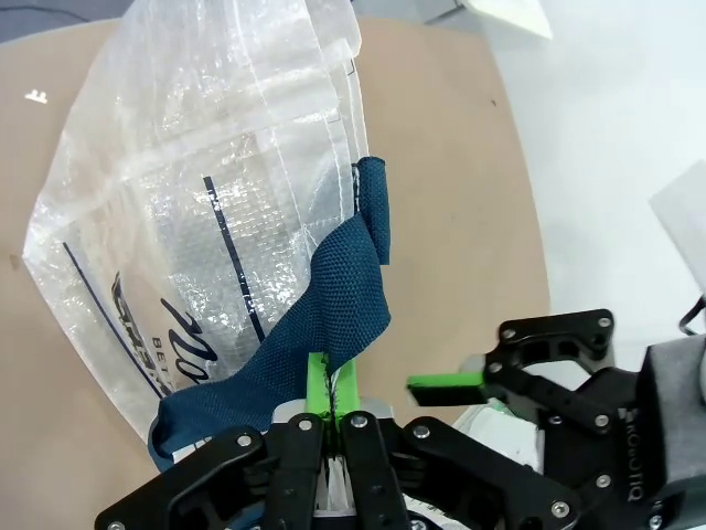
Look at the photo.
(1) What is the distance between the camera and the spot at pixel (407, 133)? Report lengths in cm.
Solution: 51.2 centimetres
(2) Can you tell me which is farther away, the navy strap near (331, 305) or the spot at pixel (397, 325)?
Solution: The spot at pixel (397, 325)
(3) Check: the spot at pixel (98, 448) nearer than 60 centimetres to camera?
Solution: Yes
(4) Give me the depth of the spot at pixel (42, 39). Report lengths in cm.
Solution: 22.8 centimetres
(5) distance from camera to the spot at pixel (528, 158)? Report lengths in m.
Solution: 1.300 metres
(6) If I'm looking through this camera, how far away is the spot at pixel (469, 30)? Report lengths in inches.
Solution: 51.0 inches
